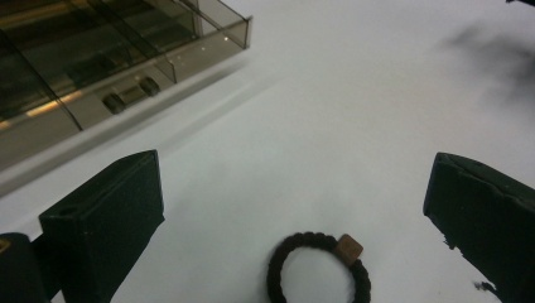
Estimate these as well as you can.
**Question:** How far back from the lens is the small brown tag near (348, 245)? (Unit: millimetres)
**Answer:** 173 millimetres

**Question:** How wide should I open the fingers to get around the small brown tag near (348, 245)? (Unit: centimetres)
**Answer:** 1.5 centimetres

